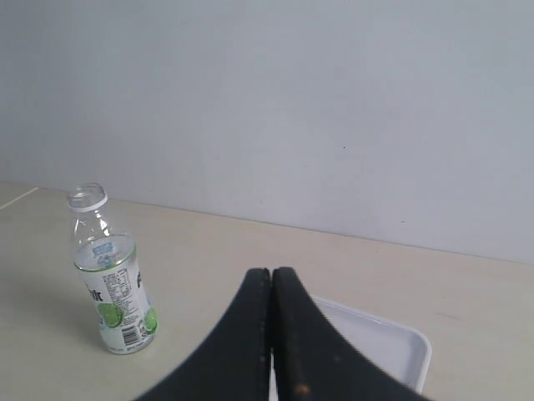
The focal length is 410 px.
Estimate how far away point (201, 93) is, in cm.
69.2
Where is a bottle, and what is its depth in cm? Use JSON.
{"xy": [109, 276], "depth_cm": 47.6}
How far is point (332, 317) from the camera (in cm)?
54.9
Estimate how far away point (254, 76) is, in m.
0.636
